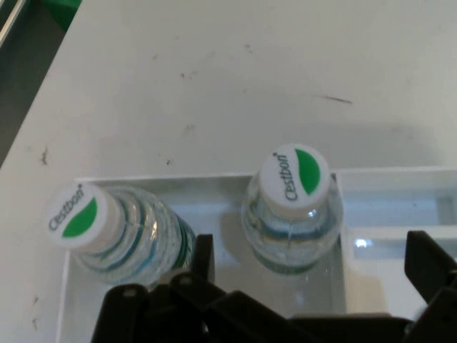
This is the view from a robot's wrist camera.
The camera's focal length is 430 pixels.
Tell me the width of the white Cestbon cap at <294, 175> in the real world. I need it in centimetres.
3.3 cm

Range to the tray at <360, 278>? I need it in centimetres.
28.7 cm

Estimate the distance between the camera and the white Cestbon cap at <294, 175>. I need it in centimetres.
19.2 cm

